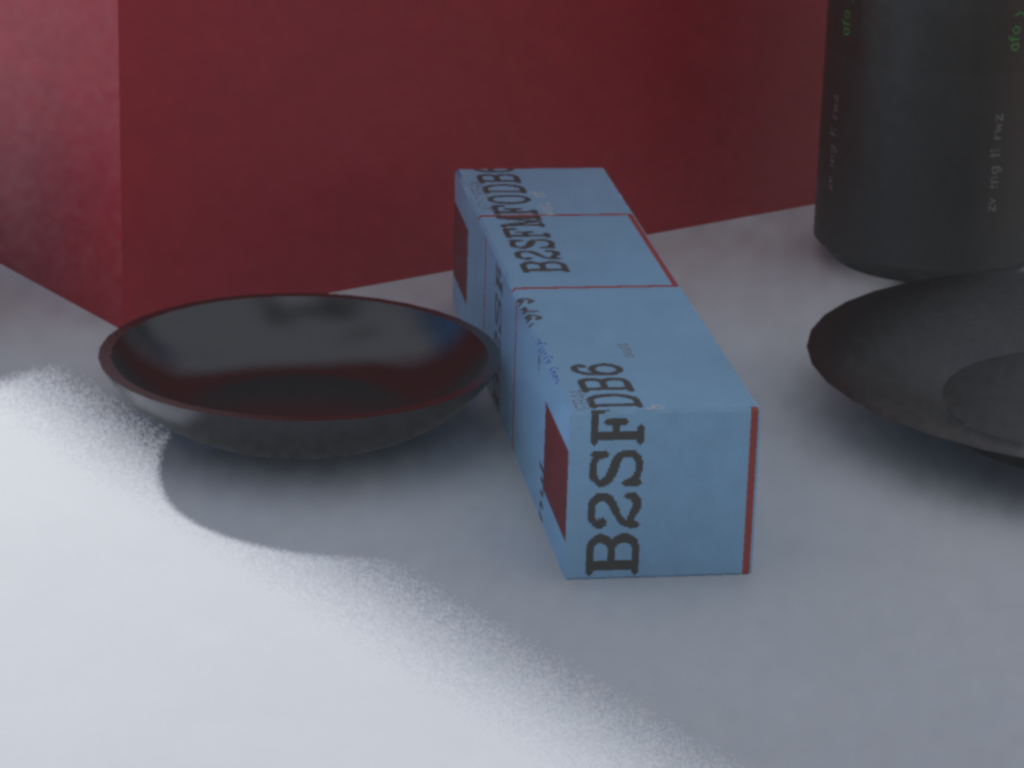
Question: Can you see whether the spot at (x=166, y=88) or the box near (x=605, y=379) is farther from the camera?
Answer: The spot at (x=166, y=88)

Question: depth from camera for the bowl near (x=299, y=371)
[cm] Spell it out.
Answer: Seventy-five centimetres

Question: Say the depth of the spot at (x=13, y=59). [cm] Spell it out.
Answer: Eighty-two centimetres

